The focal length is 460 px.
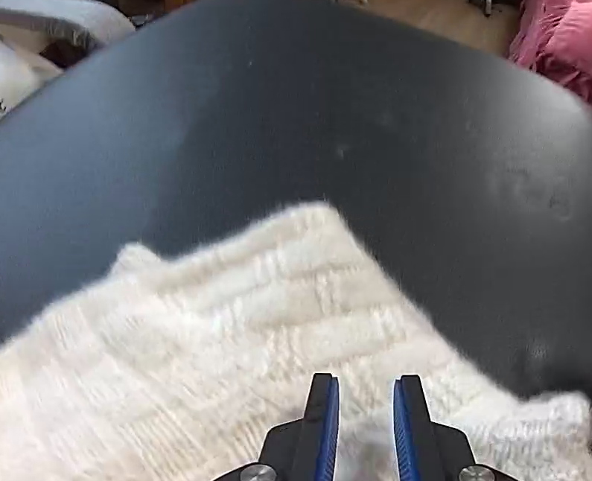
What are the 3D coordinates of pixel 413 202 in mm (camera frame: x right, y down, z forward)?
(79, -26, 302)

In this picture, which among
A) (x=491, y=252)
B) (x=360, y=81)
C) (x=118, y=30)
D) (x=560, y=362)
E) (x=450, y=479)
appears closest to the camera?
(x=450, y=479)

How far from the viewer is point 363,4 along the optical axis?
1.71 meters

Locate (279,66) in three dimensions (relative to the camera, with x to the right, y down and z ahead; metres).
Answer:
(-0.019, -0.162, 0.406)

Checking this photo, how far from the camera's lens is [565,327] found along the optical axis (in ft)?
0.79

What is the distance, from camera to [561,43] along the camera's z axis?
2.115 feet

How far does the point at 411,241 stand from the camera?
0.922ft

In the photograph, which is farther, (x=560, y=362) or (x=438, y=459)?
(x=560, y=362)

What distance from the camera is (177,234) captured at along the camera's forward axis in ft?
0.91

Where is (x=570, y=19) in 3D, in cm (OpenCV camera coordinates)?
(48.9, -42.3, 66.3)

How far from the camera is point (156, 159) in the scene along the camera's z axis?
32.0cm

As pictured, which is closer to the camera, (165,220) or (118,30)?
(165,220)

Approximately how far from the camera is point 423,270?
267 mm

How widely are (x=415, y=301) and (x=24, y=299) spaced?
235mm

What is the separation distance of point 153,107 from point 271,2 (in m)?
0.25

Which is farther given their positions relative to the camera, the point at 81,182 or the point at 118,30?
the point at 118,30

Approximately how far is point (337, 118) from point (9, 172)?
0.27 m

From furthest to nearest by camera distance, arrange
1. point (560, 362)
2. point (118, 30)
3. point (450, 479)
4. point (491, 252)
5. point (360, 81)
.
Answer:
point (118, 30)
point (360, 81)
point (491, 252)
point (560, 362)
point (450, 479)

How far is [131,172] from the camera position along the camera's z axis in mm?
311

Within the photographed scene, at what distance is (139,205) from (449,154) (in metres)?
0.23

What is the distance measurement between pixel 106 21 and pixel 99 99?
233mm

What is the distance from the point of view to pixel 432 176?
320 millimetres
